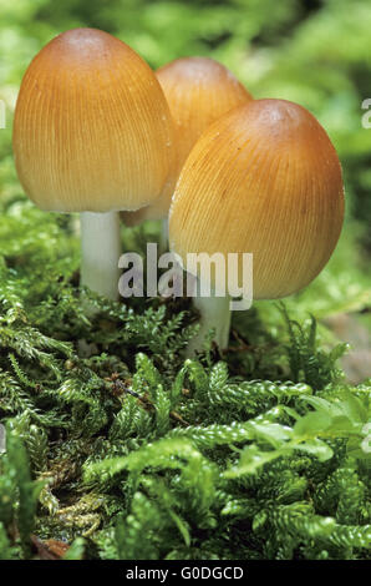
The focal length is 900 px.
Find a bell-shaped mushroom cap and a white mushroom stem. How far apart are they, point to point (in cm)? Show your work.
Bell-shaped mushroom cap: pixel (262, 195), depth: about 12.1 cm
White mushroom stem: pixel (100, 252), depth: about 14.6 cm
Difference across the image: about 2.5 cm
Depth difference = 14.6 - 12.1 = 2.5 cm
Total distance = sqrt(difference across the image^2 + depth difference^2) = sqrt(2.5^2 + 2.5^2) = 3.5 cm
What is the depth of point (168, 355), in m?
0.136
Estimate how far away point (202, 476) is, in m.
0.108
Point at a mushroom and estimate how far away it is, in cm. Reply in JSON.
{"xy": [91, 141], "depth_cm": 12.6}
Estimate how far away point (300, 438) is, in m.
0.110
